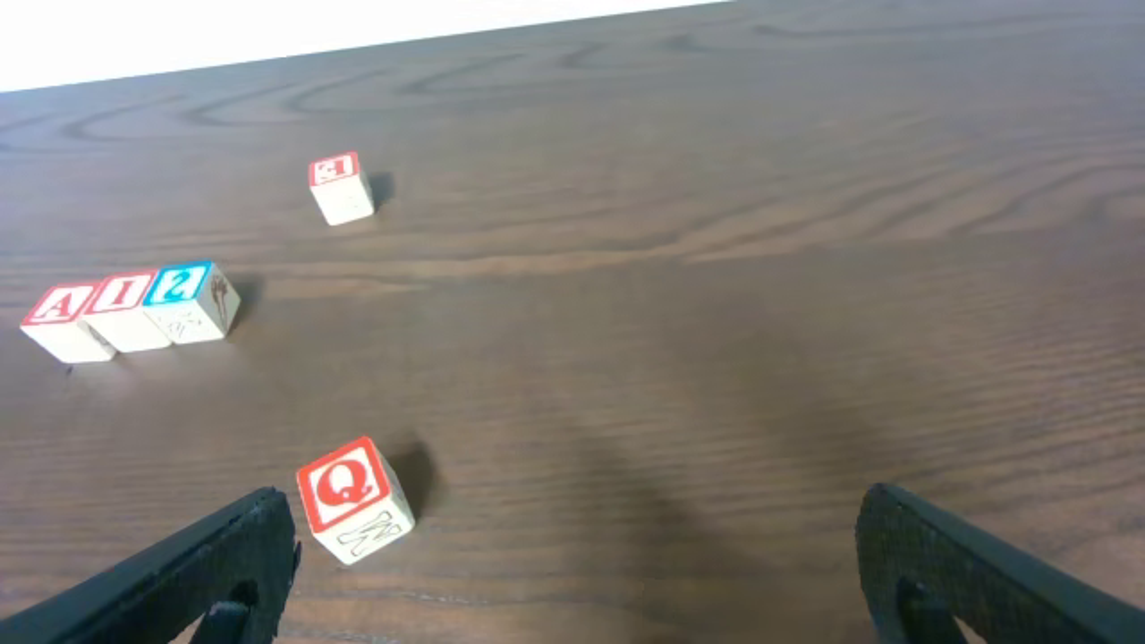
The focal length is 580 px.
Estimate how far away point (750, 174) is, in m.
0.357
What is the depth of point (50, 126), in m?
0.516
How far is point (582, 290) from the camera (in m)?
0.307
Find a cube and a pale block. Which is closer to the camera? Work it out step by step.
Cube: pixel (360, 517), depth ≈ 20.7 cm
Pale block: pixel (54, 324), depth ≈ 29.1 cm
Depths: 20.7 < 29.1
Closer to the camera: cube
